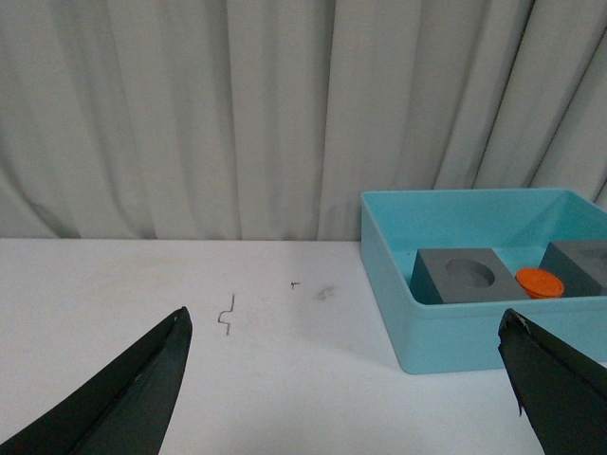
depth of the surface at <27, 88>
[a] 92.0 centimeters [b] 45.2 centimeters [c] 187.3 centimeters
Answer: b
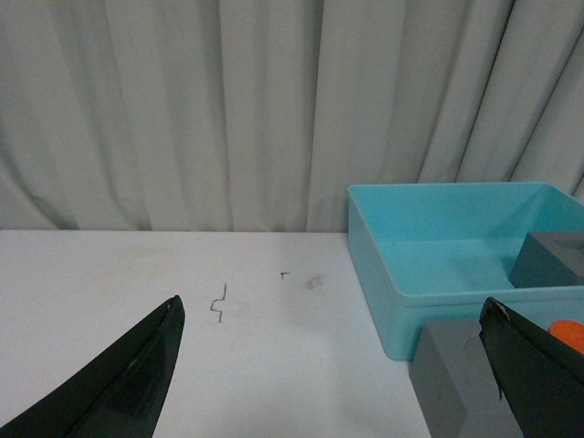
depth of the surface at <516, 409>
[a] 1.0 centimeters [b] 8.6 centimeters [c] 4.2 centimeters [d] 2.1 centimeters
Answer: b
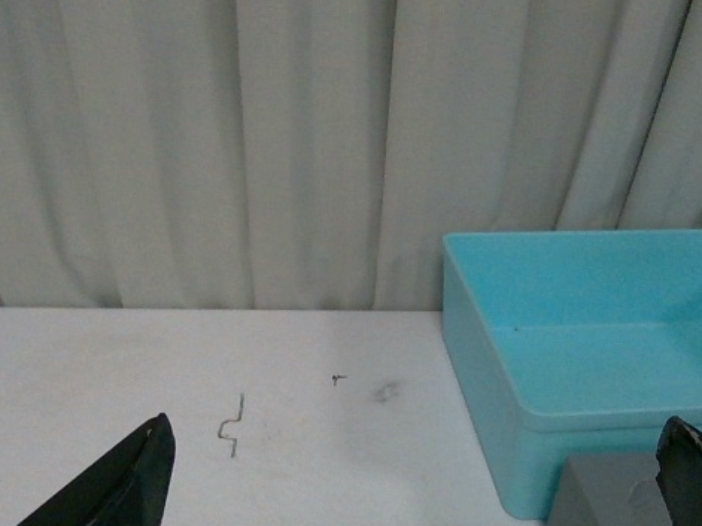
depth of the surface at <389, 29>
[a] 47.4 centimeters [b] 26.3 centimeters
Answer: a
